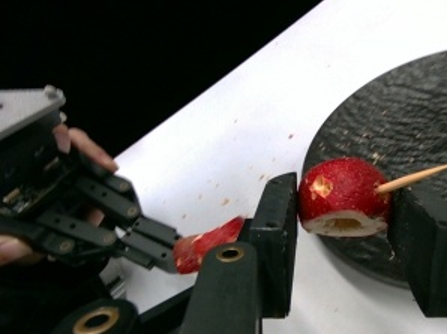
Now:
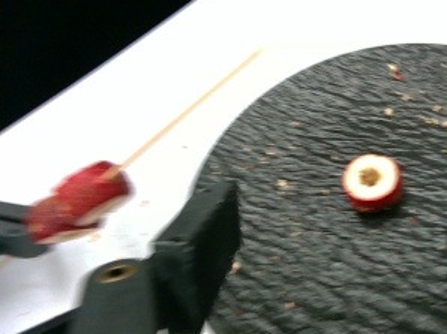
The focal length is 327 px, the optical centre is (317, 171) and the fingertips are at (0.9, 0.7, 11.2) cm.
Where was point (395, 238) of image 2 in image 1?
out of view
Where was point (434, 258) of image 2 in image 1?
out of view
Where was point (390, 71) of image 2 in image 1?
out of view
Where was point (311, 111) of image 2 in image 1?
[396, 103]
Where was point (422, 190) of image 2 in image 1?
out of view
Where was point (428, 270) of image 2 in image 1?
out of view
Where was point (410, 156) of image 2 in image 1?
out of view
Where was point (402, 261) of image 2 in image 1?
out of view
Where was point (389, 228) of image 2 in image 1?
out of view
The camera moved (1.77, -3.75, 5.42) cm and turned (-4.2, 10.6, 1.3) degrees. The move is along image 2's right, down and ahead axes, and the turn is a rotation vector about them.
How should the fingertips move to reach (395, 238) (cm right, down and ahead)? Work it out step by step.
In image 1: out of view, so can't triangulate
Estimated depth ≈ 15.5 cm
Right of the camera = (x - centre x) × depth / focal length = (395 - 317) × 15.5 / 327 = 3.7 cm
Down from the camera = (y - centre y) × depth / focal length = (238 - 171) × 15.5 / 327 = 3.2 cm
From the fingertips = (right, down, depth) - fingertips = (3.7, 3.2, 15.5) - (0.9, 0.7, 11.2) = (2.8, 2.5, 4.3) cm
Is that point where the fingertips would close? no
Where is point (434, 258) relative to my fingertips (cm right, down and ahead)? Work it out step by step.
In image 1: out of view, so can't triangulate
Estimated depth ≈ 14.3 cm
Right of the camera = (x - centre x) × depth / focal length = (434 - 317) × 14.3 / 327 = 5.1 cm
Down from the camera = (y - centre y) × depth / focal length = (258 - 171) × 14.3 / 327 = 3.8 cm
From the fingertips = (right, down, depth) - fingertips = (5.1, 3.8, 14.3) - (0.9, 0.7, 11.2) = (4.2, 3.1, 3.1) cm
Is that point where the fingertips would close? no
